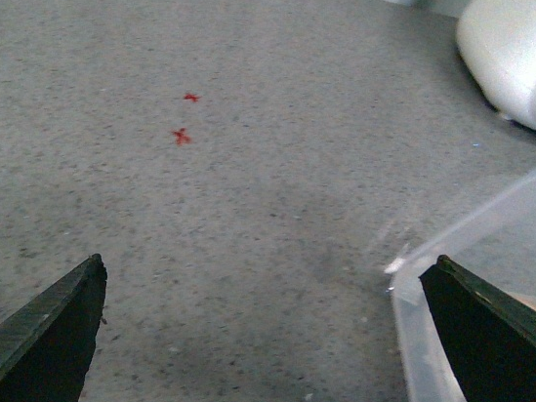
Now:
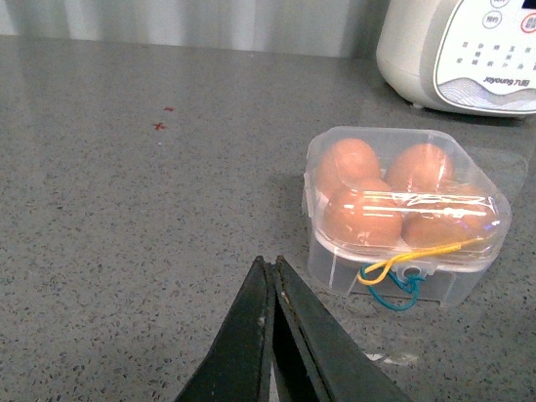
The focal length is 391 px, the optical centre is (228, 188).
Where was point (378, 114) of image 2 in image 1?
[460, 127]
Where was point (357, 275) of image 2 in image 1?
out of view
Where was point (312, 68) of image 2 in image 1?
[366, 22]
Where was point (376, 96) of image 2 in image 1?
[451, 87]
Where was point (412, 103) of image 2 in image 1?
[498, 112]
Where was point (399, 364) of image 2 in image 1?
out of view
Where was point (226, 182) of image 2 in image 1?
[290, 275]
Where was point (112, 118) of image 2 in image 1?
[111, 112]
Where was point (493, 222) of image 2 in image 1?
out of view
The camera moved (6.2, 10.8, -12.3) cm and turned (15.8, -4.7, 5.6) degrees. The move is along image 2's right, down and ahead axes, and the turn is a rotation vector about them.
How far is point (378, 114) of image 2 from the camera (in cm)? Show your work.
Same point in image 1: (460, 127)
Lens distortion: small
Without the rotation = (460, 127) rotated by (-15.8, 4.7, -5.6) degrees = (500, 210)
Shift in x = 500 - 378 = 122 px
Pixels from centre = 500 - 228 = 272 px
Depth = (focal length * move right - pixels from centre * move ahead) / shift = (391 * 6.2 - 272 * (-12.3)) / 122 = (2424.2 - (-3345.6)) / 122 = 5769.8 / 122 = 47.3 cm
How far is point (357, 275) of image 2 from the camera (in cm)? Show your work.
Same point in image 1: out of view, so can't triangulate
Depth ≈ 21.1 cm
